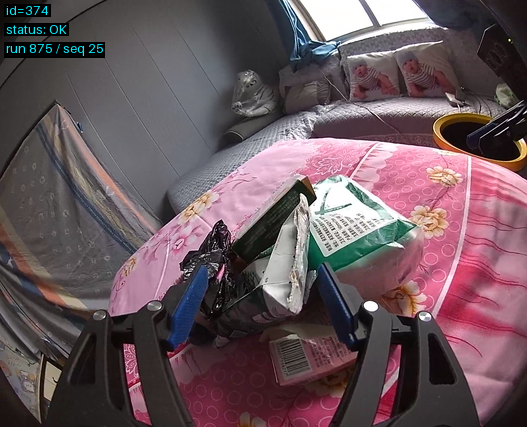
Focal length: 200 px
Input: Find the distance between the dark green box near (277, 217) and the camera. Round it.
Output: 17 centimetres
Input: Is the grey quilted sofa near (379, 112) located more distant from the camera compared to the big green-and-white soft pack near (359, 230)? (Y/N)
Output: Y
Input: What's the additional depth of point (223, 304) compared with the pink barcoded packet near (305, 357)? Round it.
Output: 4 centimetres
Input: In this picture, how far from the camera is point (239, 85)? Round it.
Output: 158 centimetres
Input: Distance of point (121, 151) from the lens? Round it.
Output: 140 centimetres
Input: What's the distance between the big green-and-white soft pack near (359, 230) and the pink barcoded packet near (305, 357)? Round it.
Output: 10 centimetres
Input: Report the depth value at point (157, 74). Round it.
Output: 138 centimetres
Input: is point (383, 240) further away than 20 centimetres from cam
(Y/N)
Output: N
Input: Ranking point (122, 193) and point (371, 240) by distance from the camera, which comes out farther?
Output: point (122, 193)
